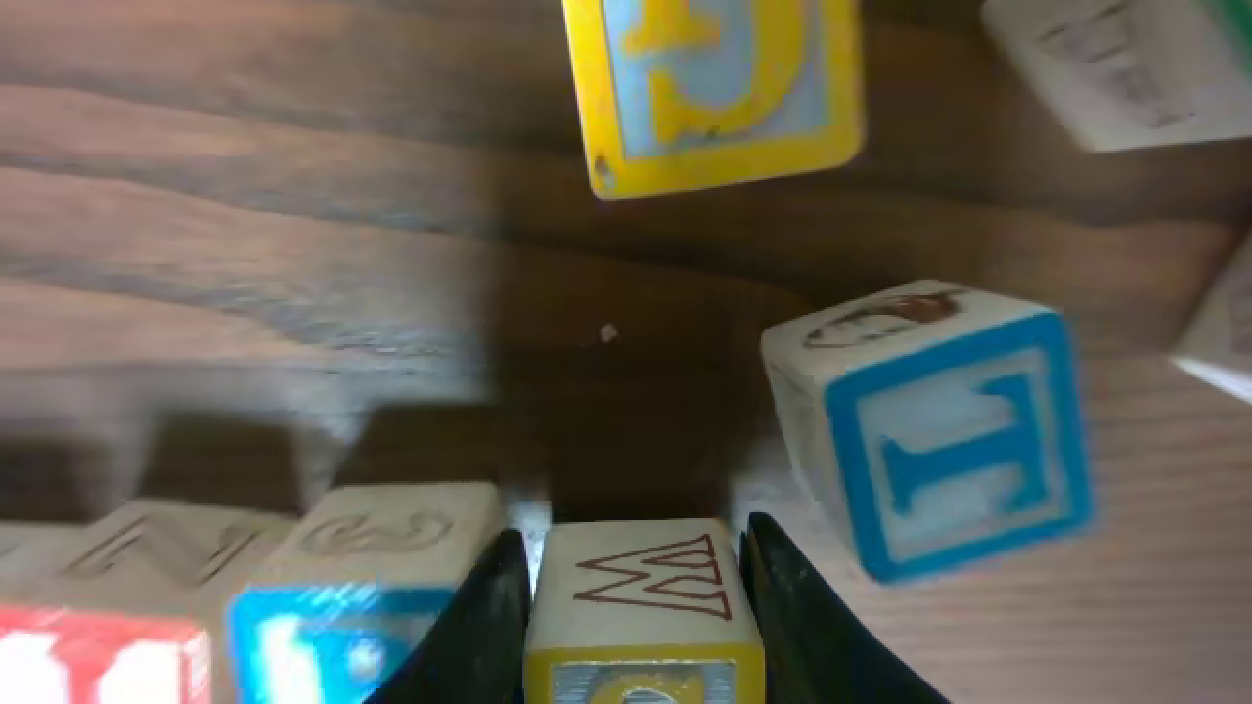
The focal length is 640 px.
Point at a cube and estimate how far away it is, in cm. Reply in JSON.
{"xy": [924, 372], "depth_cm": 7.4}
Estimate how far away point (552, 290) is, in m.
0.101
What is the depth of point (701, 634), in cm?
7.5
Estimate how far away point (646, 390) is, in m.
0.105
